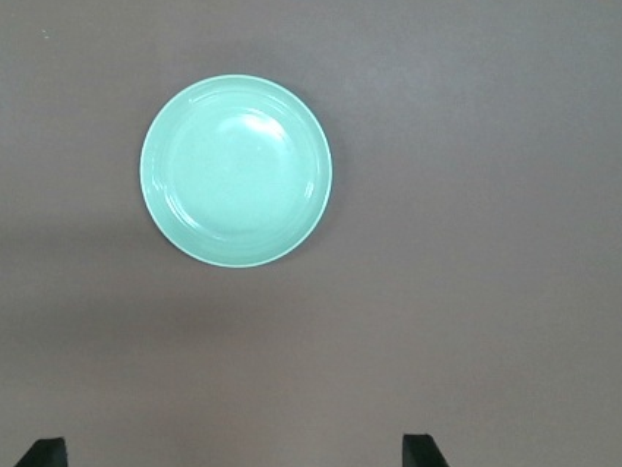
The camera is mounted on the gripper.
Please give distance of point x=618, y=201 from point x=308, y=352. Answer in inches. No need to be exact. Leave out the unit.
Answer: 15
Point x=458, y=101 is how far from point x=375, y=328? Answer in inches. No need to be exact. Leave out the unit.
Answer: 10
distance from camera to point x=68, y=125? Answer in inches. No need to be exact. Leave out the unit.
Answer: 23
What distance separates point x=94, y=407 from point x=68, y=125? Answer in inches. No need to be exact. Leave out the unit.
Answer: 13
camera to point x=94, y=407 distance pls
Answer in inches. No need to be exact. Leave out the unit.
Answer: 25
how far away is point x=308, y=352 from the camera in this shot
Answer in inches. No need to be exact. Leave out the unit.
Answer: 25
